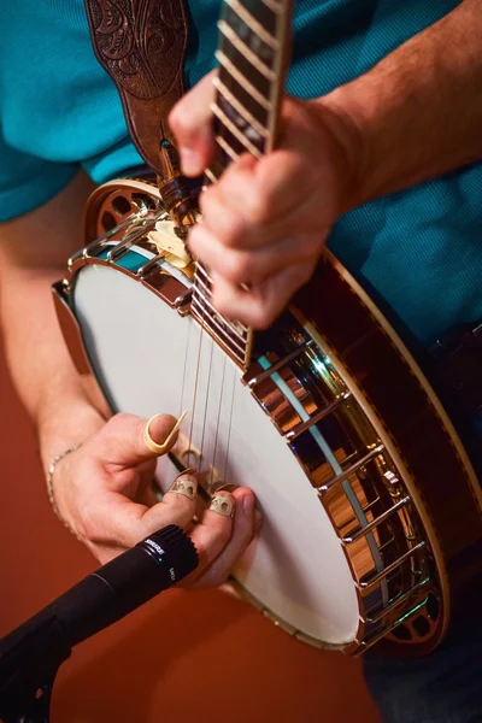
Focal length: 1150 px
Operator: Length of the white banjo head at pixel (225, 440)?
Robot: 0.269 metres
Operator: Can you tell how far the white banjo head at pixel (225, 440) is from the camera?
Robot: 0.680 metres
